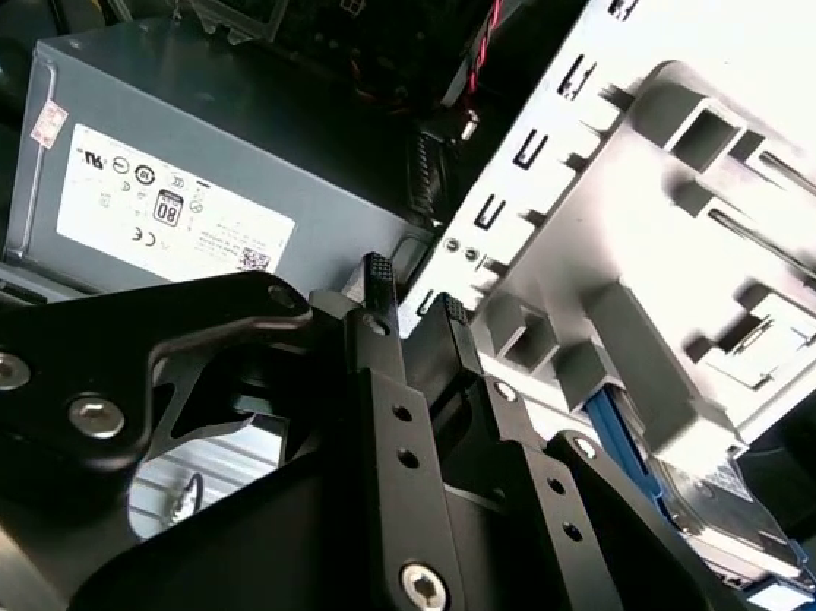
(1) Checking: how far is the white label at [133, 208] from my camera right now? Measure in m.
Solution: around 0.201 m
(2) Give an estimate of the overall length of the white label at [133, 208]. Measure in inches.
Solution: around 3.0 in
